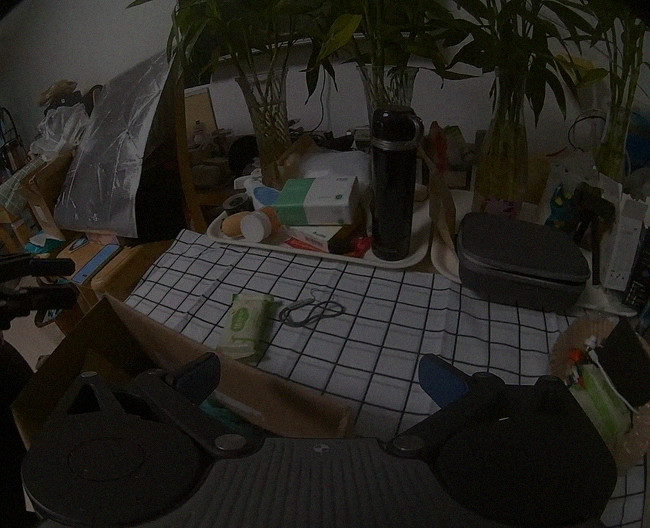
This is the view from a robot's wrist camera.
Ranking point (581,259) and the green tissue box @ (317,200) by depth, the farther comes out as the green tissue box @ (317,200).
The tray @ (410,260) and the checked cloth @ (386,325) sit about 131 millimeters from each other.
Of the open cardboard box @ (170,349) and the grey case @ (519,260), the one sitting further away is the grey case.
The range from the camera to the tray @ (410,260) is 475 millimeters.
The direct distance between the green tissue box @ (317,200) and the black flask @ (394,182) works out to 138 millimeters.
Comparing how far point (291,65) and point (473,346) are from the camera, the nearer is point (473,346).
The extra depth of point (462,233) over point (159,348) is 167 millimeters.
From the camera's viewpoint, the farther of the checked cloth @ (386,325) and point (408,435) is the checked cloth @ (386,325).
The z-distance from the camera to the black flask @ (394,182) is 404 millimeters.
